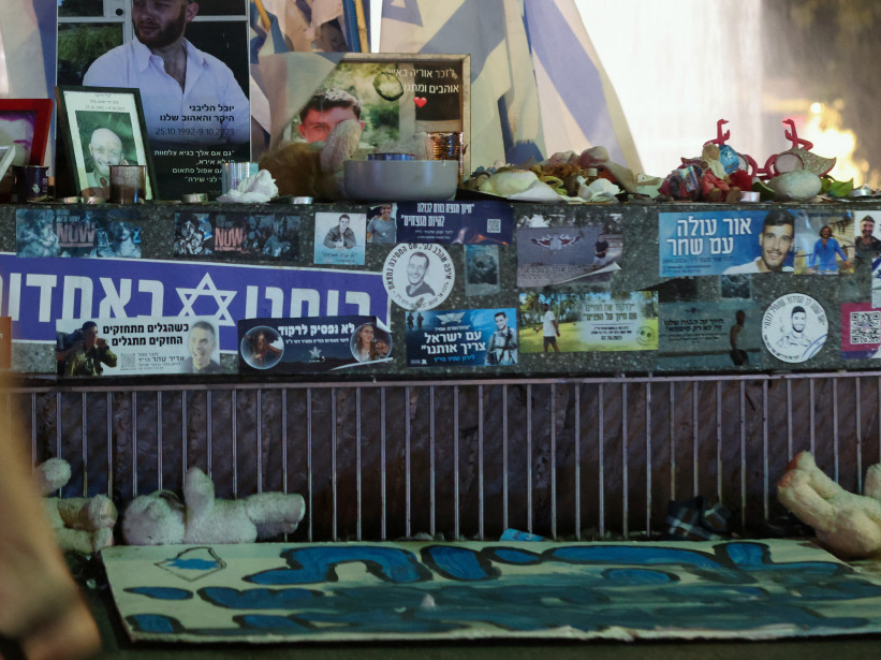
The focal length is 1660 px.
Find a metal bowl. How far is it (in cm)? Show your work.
Location: (401, 179)
Edge pixels: (346, 179), (458, 179)
Size in pixels = 458 - 346 = 112 px
Physical size: about 14.0 cm
Depth = focal length * physical size / size in pixels = 1660 * 14.0 / 112 = 207.5 cm
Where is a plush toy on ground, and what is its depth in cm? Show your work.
Location: (209, 516)
Edge pixels: (126, 518), (305, 512)
Size in pixels = sqrt((305 - 126)^2 + (518 - 512)^2) = 179 px
Physical size: about 22.7 cm
Depth = focal length * physical size / size in pixels = 1660 * 22.7 / 179 = 210.5 cm
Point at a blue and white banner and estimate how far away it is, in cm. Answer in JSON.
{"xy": [172, 293], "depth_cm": 207.1}
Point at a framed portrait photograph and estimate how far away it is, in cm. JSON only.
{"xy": [165, 53], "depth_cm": 232.0}
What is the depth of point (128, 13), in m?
2.334
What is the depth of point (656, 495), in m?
2.165
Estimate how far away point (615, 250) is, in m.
2.092
